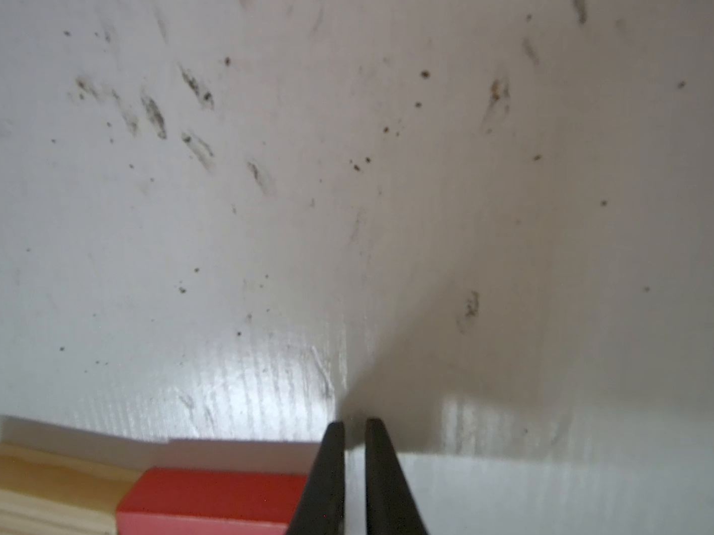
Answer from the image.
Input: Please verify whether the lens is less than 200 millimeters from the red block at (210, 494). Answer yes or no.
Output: Yes.
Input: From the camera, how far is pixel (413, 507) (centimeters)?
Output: 6.9
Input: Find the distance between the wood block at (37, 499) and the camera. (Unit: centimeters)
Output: 10.3
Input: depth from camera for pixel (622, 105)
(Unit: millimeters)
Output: 79
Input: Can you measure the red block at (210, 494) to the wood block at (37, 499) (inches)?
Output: 2.1
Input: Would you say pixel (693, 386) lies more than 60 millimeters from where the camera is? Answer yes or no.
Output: Yes.
